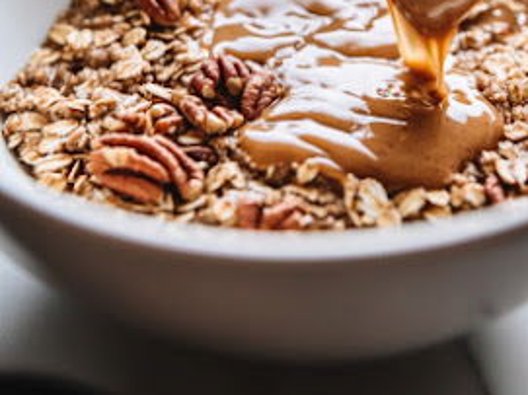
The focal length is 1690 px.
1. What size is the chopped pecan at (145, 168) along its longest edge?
It's 3.0 centimeters long.
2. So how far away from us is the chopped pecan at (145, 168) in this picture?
Looks like 44.4 centimeters.
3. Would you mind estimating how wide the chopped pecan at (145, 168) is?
Looks like 1.8 centimeters.
